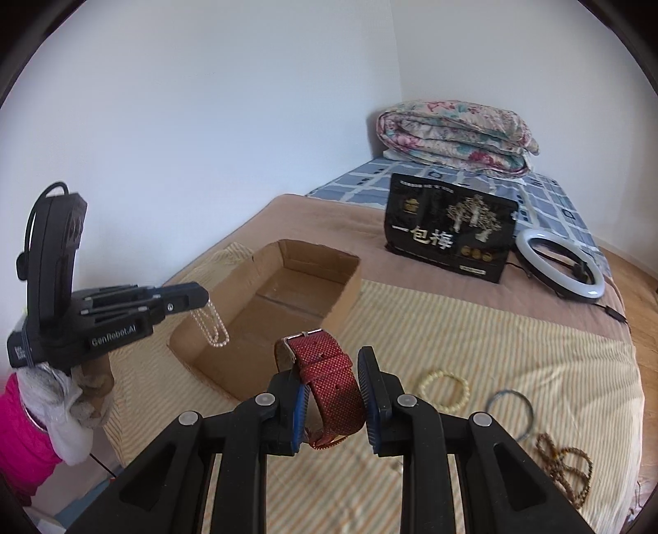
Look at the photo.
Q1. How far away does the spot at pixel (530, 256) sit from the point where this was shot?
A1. 37.3 cm

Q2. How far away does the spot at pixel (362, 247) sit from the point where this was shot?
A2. 49.9 cm

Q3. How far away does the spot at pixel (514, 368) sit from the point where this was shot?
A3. 25.3 cm

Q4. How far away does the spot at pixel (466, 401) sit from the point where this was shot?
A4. 23.8 cm

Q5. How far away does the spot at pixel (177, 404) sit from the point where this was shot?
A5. 27.1 cm

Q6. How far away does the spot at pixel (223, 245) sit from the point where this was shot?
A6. 56.7 cm

